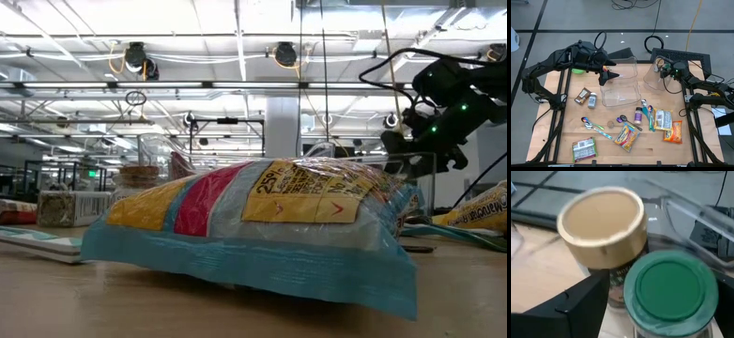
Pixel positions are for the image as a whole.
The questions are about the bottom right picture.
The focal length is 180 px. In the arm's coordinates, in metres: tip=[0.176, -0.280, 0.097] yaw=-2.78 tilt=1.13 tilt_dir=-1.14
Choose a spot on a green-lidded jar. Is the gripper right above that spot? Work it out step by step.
Green-lidded jar: pixel (670, 294)
Spot straight below the gripper: (655, 275)
Gap right in the image: about 0.006 m
Gap up in the image: about -0.023 m
Image right, in the arm's axes = (cos(yaw), sin(yaw)) = (cos(-2.78), sin(-2.78)) = (-0.935, -0.354)
Image up, in the arm's axes = (-sin(yaw), cos(yaw)) = (0.354, -0.935)
Move = gap right * image right + gap up * image up = 0.006 * (-0.935, -0.354) + (-0.023) * (0.354, -0.935) = (-0.014, 0.019) m
Target = tip + move = (0.176, -0.280) + (-0.014, 0.019) = (0.162, -0.261) m
Distance to move = sqrt((-0.014)^2 + 0.019^2) = 0.024 m
Lined up (within 0.02 m)? 0.024 >= 0.02, so no
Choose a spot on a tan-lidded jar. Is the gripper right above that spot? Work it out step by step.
Tan-lidded jar: pixel (604, 220)
Spot straight below the gripper: (655, 275)
Gap right in the image: about -0.029 m
Gap up in the image: about 0.028 m
Image right, in the arm's axes = (cos(yaw), sin(yaw)) = (cos(-2.78), sin(-2.78)) = (-0.935, -0.354)
Image up, in the arm's axes = (-sin(yaw), cos(yaw)) = (0.354, -0.935)
Move = gap right * image right + gap up * image up = -0.029 * (-0.935, -0.354) + 0.028 * (0.354, -0.935) = (0.037, -0.016) m
Target = tip + move = (0.176, -0.280) + (0.037, -0.016) = (0.213, -0.296) m
Distance to move = sqrt(0.037^2 + (-0.016)^2) = 0.040 m
Lined up (within 0.02 m)? 0.040 >= 0.02, so no
